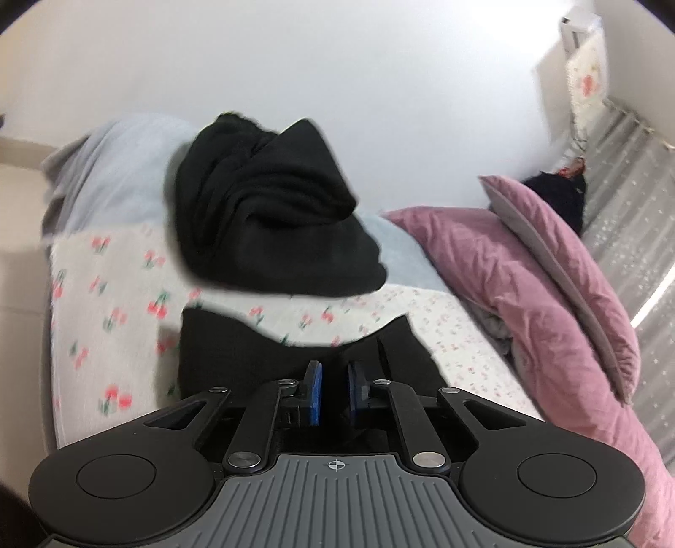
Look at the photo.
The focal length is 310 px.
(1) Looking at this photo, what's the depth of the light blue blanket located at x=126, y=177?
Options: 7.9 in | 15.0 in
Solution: 7.9 in
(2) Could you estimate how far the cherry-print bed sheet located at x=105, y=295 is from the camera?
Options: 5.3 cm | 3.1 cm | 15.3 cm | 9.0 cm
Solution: 15.3 cm
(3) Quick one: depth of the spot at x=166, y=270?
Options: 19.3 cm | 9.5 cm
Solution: 19.3 cm
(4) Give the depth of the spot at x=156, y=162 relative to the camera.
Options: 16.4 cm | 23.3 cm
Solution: 23.3 cm
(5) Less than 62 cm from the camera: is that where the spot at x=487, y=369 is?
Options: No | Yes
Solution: Yes
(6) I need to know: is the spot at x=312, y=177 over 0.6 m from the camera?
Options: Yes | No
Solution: No
